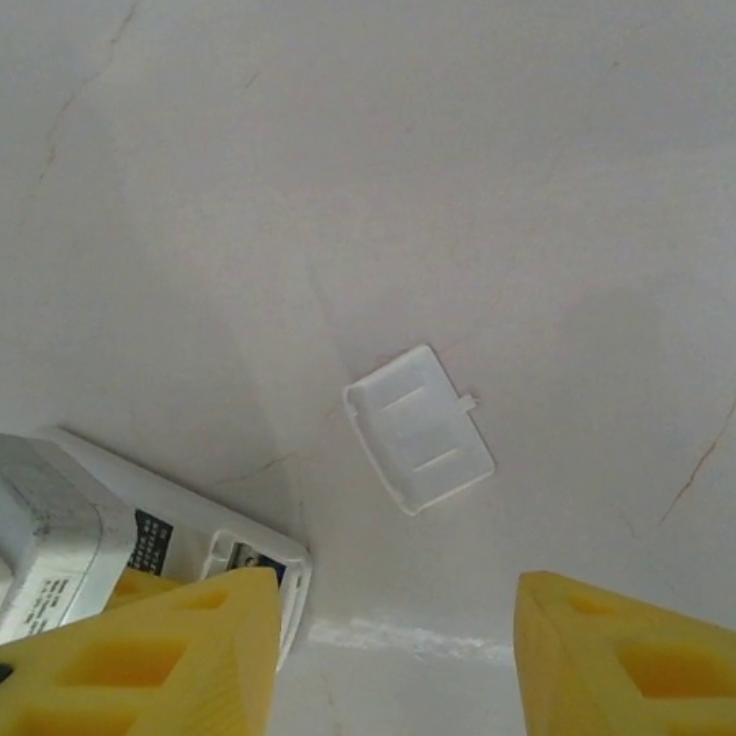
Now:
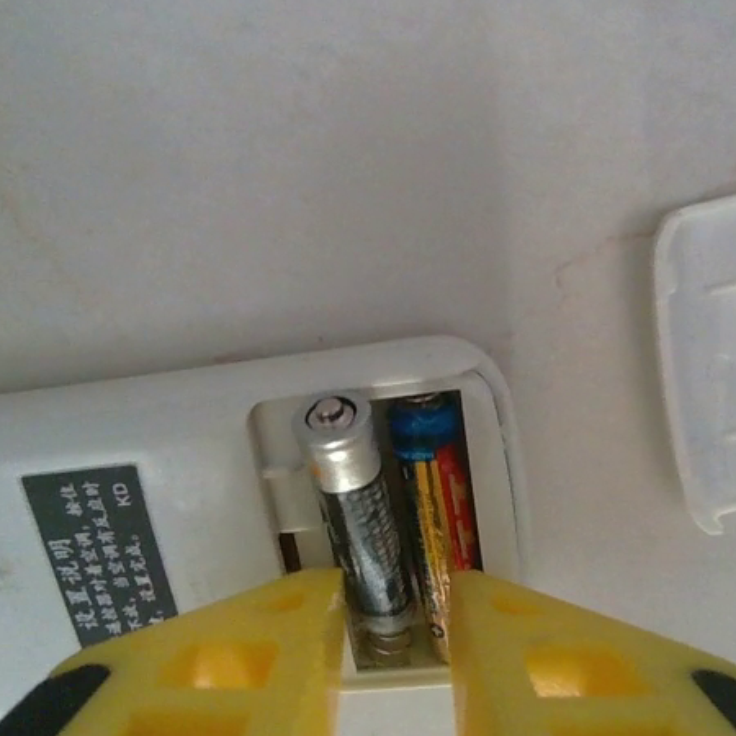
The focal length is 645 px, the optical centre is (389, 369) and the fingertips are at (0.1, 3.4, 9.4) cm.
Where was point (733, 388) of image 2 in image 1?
[409, 447]
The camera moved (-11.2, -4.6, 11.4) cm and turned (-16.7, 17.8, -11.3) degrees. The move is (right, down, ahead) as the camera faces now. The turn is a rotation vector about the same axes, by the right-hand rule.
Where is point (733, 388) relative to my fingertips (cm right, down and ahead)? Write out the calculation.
Match in image 1: (409, 447)
Lens distortion: small
Corrected for the turn = (409, 447) rotated by (16.7, -17.8, 11.3) degrees = (206, 238)
Disparity in x = 206 - 733 = -527 px
Pixels from centre = 206 - 389 = -183 px
Depth = (focal length * move right - pixels from centre * move ahead) / disparity = (645 * (-11.2) - (-183) * 11.4) / (-527) = (-7224 - (-2086.2)) / (-527) = -5137.8 / (-527) = 9.7 cm
Right of the camera = (x - centre x) * depth / focal length = (733 - 389) * 9.7 / 645 = 5.2 cm
Down from the camera = (y - centre y) * depth / focal length = (388 - 369) * 9.7 / 645 = 0.3 cm
From the fingertips = (right, down, depth) - fingertips = (5.2, 0.3, 9.7) - (0.1, 3.4, 9.4) = (5.1, -3.1, 0.3) cm
Would the fingertips close on that exact spot? no
